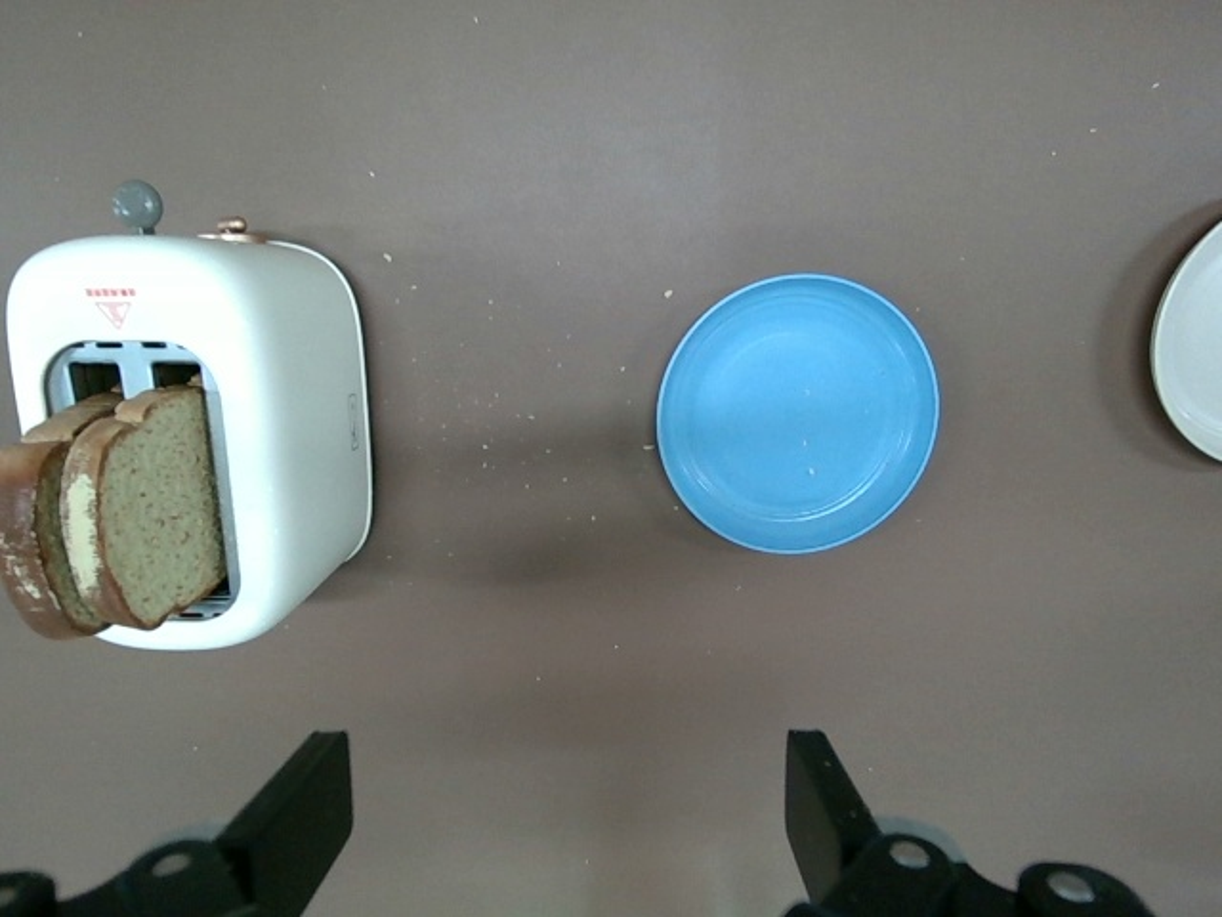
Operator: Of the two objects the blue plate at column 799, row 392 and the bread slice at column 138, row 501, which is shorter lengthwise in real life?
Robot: The bread slice.
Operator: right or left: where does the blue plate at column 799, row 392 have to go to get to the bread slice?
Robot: Left.
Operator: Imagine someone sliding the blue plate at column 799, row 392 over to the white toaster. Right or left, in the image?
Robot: Left.
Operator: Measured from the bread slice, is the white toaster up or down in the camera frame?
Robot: Up.
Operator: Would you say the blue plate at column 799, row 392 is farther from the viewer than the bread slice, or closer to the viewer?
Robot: Farther.
